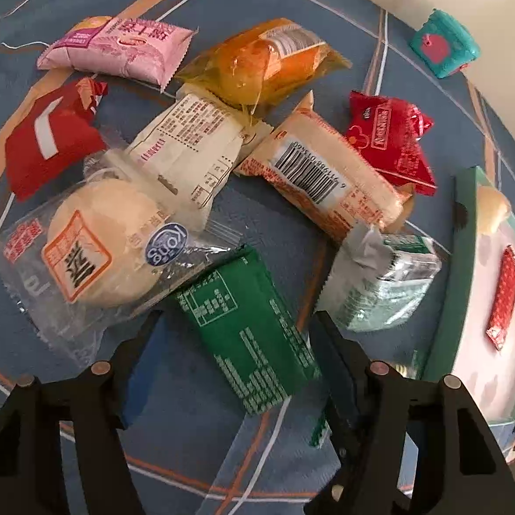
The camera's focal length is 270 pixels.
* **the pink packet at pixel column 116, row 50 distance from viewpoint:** 11.9cm
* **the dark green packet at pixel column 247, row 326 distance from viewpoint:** 11.1cm
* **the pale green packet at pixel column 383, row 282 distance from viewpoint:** 10.9cm
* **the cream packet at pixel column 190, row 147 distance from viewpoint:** 13.1cm
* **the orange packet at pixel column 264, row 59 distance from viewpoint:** 12.5cm
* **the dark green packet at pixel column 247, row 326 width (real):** 3.8cm
